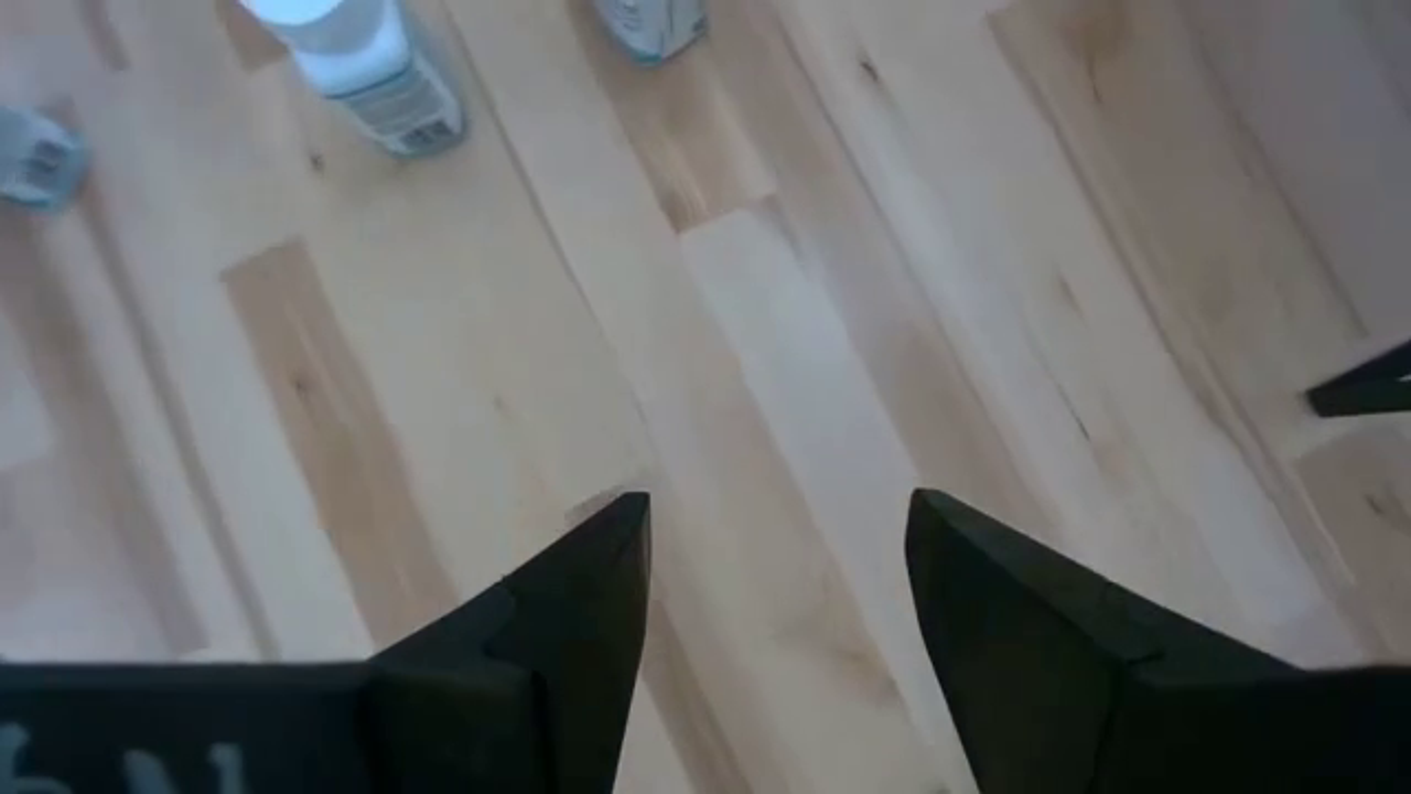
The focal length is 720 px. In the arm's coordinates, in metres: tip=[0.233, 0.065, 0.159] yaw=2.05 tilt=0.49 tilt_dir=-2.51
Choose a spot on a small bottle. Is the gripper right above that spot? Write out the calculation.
Small bottle: pixel (40, 151)
Spot straight below the gripper: (778, 505)
Gap right in the picture ≈ -0.288 m
Gap up in the picture ≈ 0.138 m
Picture right, in the arm's axes = (cos(yaw), sin(yaw)) = (cos(2.05), sin(2.05)) = (-0.461, 0.887)
Picture up, in the arm's axes = (-sin(yaw), cos(yaw)) = (-0.887, -0.461)
Move = gap right × picture right + gap up × picture up = -0.288 × (-0.461, 0.887) + 0.138 × (-0.887, -0.461) = (0.010, -0.319) m
Goal = tip + move = (0.233, 0.065) + (0.010, -0.319) = (0.243, -0.254) m
Distance to move = √(0.010² + (-0.319)²) = 0.319 m
Lined up (within 0.02 m)? 0.319 ≥ 0.02, so no
